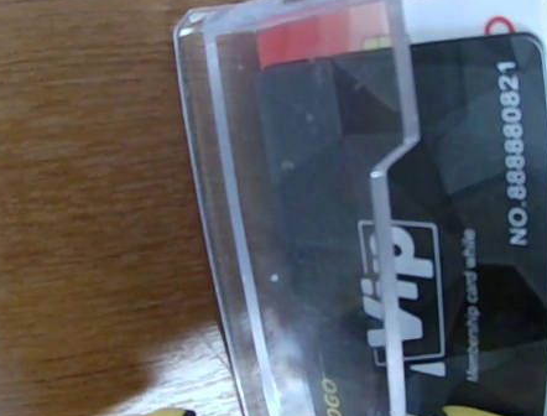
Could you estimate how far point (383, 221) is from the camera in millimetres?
82

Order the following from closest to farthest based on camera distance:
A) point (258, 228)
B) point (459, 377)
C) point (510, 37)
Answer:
point (510, 37) → point (459, 377) → point (258, 228)

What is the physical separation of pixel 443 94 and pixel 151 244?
0.199 ft

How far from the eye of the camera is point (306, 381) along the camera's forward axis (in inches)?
4.15

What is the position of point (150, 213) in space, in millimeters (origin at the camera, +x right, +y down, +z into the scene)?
(-24, 1, 98)

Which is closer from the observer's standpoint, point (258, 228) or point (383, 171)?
point (383, 171)

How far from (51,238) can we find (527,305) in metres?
0.083

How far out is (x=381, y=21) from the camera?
0.073m

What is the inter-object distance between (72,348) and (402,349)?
6.3 centimetres

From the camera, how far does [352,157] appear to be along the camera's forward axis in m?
0.083

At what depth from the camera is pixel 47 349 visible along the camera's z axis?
0.094 m

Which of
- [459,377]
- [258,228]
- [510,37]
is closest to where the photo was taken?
[510,37]

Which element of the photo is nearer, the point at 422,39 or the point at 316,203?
the point at 422,39

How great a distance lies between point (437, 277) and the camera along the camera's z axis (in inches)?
3.12

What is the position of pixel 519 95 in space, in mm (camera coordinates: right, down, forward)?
(32, -14, 62)

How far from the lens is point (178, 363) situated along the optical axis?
0.106m

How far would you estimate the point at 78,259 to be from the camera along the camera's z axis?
0.094 metres

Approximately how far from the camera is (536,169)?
0.064m

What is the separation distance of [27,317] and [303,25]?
0.075 metres

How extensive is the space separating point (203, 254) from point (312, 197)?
0.088 feet

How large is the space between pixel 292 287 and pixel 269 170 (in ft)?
0.076

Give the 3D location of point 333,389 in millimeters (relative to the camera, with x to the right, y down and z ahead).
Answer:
(11, 37, 100)

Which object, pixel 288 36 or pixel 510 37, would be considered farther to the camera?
pixel 288 36
